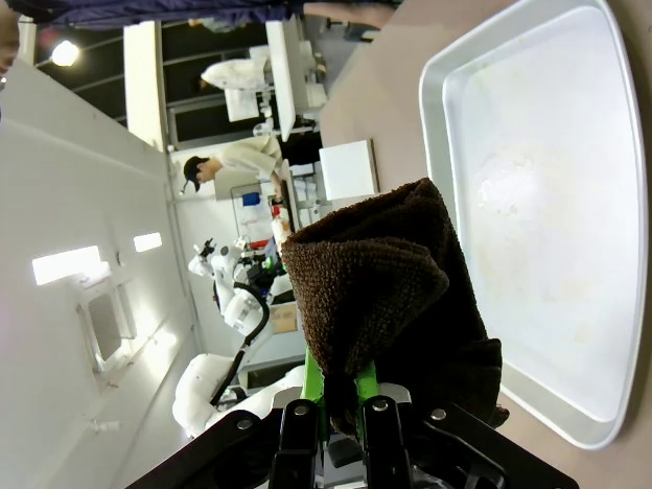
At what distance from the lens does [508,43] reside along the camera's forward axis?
0.289 meters

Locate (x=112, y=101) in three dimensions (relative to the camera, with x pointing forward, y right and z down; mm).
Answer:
(5462, -3618, -2437)

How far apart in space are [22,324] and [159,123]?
4.922 m

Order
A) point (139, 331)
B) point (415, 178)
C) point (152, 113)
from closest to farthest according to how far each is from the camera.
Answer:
point (415, 178) → point (139, 331) → point (152, 113)

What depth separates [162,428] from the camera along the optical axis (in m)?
3.455

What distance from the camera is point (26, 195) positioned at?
2068 mm

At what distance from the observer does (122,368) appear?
308.7 centimetres

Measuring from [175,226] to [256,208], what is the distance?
1.416 metres

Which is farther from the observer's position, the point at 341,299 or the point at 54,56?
the point at 54,56

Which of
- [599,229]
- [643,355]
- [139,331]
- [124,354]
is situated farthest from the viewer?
[139,331]

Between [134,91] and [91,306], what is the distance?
14.752ft

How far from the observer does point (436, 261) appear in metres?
0.138

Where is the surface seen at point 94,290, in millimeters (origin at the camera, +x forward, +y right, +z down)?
(2907, -2029, 398)

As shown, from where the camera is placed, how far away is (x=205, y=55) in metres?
6.038

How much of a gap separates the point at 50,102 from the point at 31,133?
46.5cm

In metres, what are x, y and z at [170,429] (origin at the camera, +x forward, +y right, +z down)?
(3.637, -1.720, 2.043)

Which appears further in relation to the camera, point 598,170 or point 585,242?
point 585,242

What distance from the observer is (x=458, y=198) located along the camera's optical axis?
17.33 inches

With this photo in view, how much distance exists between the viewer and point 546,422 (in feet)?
0.909

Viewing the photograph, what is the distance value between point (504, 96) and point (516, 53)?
47 millimetres

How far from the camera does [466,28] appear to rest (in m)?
0.347

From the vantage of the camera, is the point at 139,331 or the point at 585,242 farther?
the point at 139,331

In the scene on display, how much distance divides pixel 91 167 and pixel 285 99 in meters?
2.485
